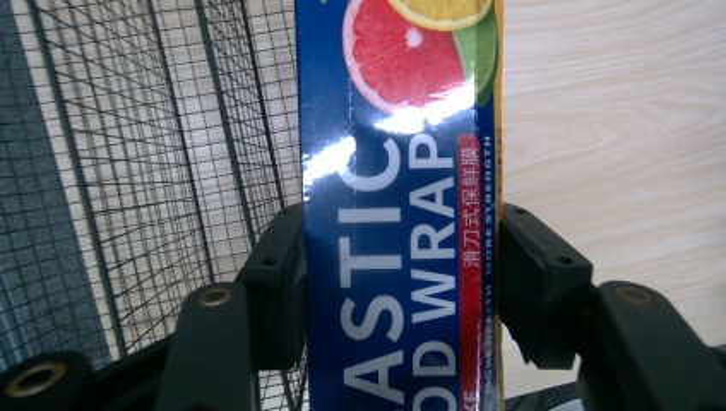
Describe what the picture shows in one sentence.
A black gripper holds a blue box of plastic food wrap with citrus fruit printed on it, above a pale wood-grain surface and beside a black wire mesh basket.
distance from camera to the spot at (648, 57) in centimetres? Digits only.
35.3
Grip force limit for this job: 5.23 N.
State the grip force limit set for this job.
5.23 N
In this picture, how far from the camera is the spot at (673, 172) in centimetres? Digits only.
36.4
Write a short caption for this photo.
Gripper holding a food wrap box
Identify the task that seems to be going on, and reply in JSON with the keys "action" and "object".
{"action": "holding or moving", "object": "box of plastic food wrap"}
